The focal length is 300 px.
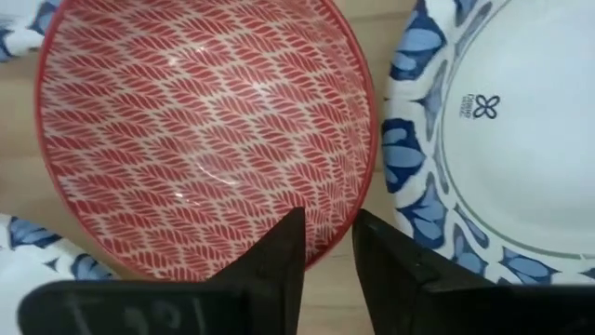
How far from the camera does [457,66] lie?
136 mm

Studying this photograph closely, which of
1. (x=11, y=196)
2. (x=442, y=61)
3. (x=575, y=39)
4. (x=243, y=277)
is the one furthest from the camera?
(x=11, y=196)

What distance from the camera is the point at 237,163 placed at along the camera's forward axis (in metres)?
0.135

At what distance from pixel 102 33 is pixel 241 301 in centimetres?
12.3

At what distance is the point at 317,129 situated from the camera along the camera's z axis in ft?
0.409

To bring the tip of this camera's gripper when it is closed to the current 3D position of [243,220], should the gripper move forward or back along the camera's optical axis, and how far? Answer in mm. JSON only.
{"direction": "forward", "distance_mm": 21}

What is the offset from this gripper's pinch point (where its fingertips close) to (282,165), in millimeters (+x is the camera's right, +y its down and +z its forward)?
(-19, -20, 21)

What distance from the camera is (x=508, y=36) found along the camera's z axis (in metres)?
0.133

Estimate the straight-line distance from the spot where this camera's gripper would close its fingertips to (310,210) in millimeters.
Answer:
15

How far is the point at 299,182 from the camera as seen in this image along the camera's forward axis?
0.128 m

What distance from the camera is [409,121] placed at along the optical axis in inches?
4.09

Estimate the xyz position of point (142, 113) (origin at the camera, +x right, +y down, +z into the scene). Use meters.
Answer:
(-0.068, -0.023, 0.128)

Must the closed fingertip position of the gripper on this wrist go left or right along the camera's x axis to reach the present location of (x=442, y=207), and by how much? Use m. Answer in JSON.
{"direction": "right", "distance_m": 0.045}

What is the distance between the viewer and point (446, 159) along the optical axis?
0.463 feet

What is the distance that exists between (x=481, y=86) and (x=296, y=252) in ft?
0.386

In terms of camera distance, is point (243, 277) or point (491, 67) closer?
point (243, 277)

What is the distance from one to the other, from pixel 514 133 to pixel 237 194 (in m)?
0.130

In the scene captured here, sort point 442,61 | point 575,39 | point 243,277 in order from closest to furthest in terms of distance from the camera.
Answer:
point 243,277
point 442,61
point 575,39

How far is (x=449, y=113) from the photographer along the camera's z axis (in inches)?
5.53

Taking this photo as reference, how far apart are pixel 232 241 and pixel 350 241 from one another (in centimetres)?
7.0

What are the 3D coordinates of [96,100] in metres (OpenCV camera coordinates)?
(-0.082, -0.028, 0.121)

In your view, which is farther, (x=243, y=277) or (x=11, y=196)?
(x=11, y=196)

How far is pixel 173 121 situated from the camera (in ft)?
0.432

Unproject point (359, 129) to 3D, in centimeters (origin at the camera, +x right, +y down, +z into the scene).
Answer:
(2.1, -1.4, 11.2)

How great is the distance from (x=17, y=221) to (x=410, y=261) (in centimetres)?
17.9

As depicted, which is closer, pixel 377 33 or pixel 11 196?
pixel 377 33

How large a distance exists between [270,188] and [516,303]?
0.341ft
